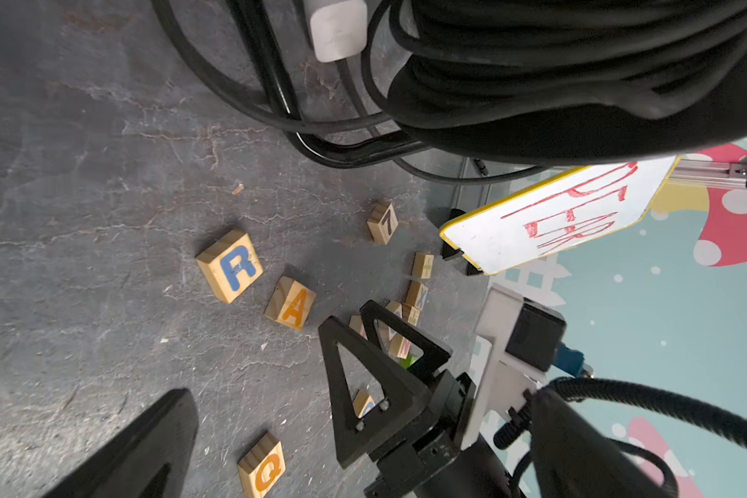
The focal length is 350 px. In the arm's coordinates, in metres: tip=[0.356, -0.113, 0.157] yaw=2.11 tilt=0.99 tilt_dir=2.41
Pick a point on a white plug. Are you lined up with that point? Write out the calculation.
White plug: at (336, 10)
Going straight down, the gripper lands at: (128, 288)
Error right in the picture: about 0.113 m
Error up in the picture: about 0.139 m
Picture right, in the arm's axes = (cos(yaw), sin(yaw)) = (cos(2.11), sin(2.11)) = (-0.513, 0.858)
Picture up, in the arm's axes = (-sin(yaw), cos(yaw)) = (-0.858, -0.513)
Move = error right * picture right + error up * picture up = 0.113 * (-0.513, 0.858) + 0.139 * (-0.858, -0.513) = (-0.177, 0.026) m
Target = tip + move = (0.356, -0.113) + (-0.177, 0.026) = (0.179, -0.087) m
Distance to move = sqrt((-0.177)^2 + 0.026^2) = 0.179 m
Lined up (within 0.02 m)? 0.179 >= 0.02, so no
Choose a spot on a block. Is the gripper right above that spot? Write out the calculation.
Block: at (229, 266)
Going straight down, the gripper lands at: (128, 288)
Error right in the picture: about 0.048 m
Error up in the picture: about 0.000 m
Picture right, in the arm's axes = (cos(yaw), sin(yaw)) = (cos(2.11), sin(2.11)) = (-0.513, 0.858)
Picture up, in the arm's axes = (-sin(yaw), cos(yaw)) = (-0.858, -0.513)
Move = error right * picture right + error up * picture up = 0.048 * (-0.513, 0.858) + 0.000 * (-0.858, -0.513) = (-0.025, 0.041) m
Target = tip + move = (0.356, -0.113) + (-0.025, 0.041) = (0.331, -0.072) m
Distance to move = sqrt((-0.025)^2 + 0.041^2) = 0.048 m
Lined up (within 0.02 m)? 0.048 >= 0.02, so no
